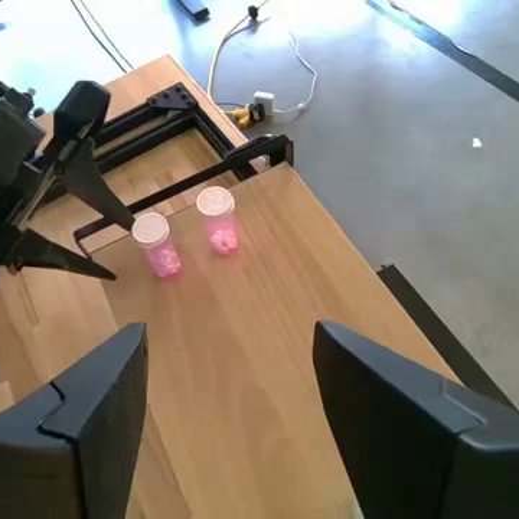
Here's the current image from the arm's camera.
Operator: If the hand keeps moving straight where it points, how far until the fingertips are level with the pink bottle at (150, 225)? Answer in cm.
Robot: 23.7 centimetres
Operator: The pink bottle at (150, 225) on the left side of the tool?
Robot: yep
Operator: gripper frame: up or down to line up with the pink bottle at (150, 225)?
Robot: down
